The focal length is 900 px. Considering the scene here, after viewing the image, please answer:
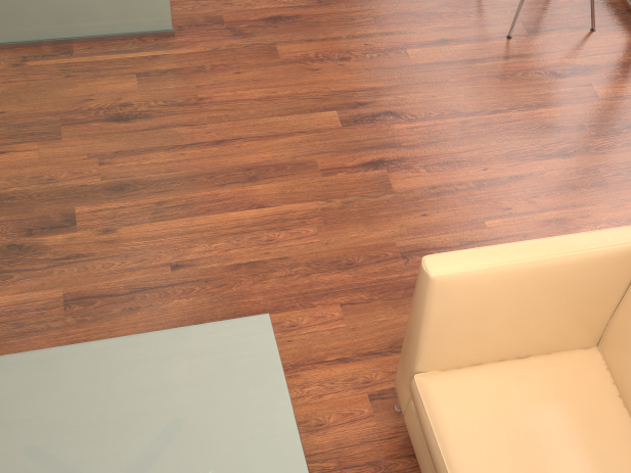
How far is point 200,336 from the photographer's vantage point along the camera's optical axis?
2423 millimetres

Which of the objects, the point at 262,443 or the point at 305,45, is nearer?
the point at 262,443

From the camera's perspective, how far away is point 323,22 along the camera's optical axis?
4.29 metres

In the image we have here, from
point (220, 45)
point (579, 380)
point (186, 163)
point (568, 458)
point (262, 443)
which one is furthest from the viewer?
point (220, 45)

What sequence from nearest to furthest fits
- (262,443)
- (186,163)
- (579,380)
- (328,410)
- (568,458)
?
(262,443) < (568,458) < (579,380) < (328,410) < (186,163)

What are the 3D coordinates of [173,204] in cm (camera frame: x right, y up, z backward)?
(-54, 12, -349)

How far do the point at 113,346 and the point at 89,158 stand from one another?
141 centimetres

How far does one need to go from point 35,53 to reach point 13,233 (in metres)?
1.03

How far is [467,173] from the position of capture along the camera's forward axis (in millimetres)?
3690

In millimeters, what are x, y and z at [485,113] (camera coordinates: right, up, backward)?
(743, 535, -3938)

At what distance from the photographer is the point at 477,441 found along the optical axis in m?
2.40

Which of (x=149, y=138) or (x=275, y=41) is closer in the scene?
(x=149, y=138)

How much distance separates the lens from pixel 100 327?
10.2 feet

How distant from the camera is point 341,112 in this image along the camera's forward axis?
12.7ft

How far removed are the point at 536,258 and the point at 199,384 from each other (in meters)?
0.94

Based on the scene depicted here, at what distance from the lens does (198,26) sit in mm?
4214

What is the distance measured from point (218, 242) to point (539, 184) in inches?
52.5

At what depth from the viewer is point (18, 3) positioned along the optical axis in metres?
3.89

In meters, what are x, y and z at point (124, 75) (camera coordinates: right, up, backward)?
(-0.81, 0.69, -3.96)

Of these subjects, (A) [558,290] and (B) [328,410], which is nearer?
(A) [558,290]

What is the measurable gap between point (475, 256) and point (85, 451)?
3.57 feet

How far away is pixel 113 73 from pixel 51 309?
49.3 inches

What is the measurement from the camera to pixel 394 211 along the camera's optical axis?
3.53 m
